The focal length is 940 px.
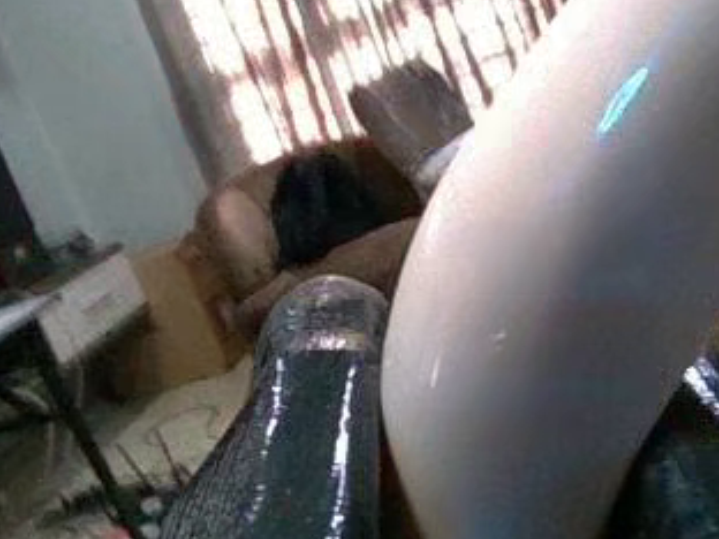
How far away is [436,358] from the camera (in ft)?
0.218

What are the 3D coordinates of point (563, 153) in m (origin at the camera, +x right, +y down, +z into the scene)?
(0.014, -0.008, 0.061)

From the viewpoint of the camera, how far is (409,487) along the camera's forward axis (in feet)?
0.226

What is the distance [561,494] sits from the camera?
6.6 centimetres

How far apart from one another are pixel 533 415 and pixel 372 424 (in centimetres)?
1.4

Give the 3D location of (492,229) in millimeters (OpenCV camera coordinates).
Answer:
(9, -3, 65)

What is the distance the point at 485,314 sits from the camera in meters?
0.064

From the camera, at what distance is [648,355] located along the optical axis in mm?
62

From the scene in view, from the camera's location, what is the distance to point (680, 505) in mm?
61

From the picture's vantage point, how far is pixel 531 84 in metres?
0.065

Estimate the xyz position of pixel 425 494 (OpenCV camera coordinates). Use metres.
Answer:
(0.005, 0.016, 0.068)

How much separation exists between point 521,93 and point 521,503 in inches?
1.15

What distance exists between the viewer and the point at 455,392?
2.55 inches

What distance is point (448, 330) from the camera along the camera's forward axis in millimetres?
66
